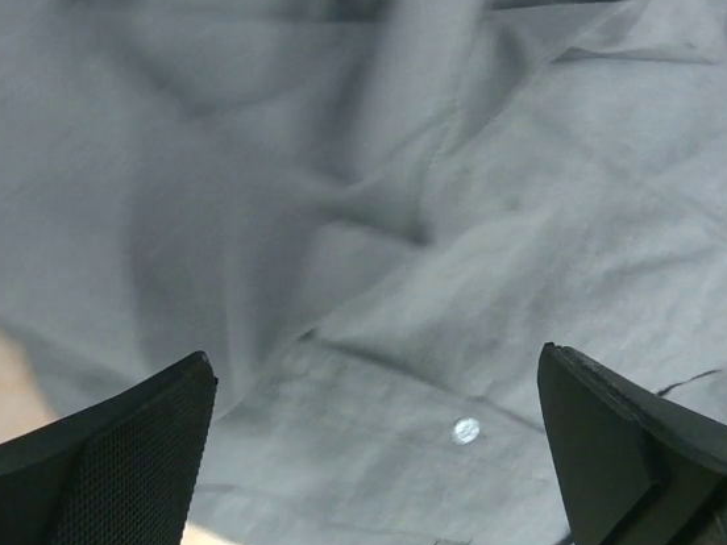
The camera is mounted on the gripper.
closer one (the spot at (x=406, y=69), the spot at (x=646, y=202)) = the spot at (x=406, y=69)
distance from camera to the spot at (x=357, y=275) = 23.4 centimetres
the spot at (x=329, y=229) to the spot at (x=646, y=202) straight line = 14.6 centimetres
range the spot at (x=198, y=138) to the spot at (x=588, y=112) = 16.0 centimetres
real distance the spot at (x=589, y=112) to the spot at (x=406, y=69) = 8.2 centimetres
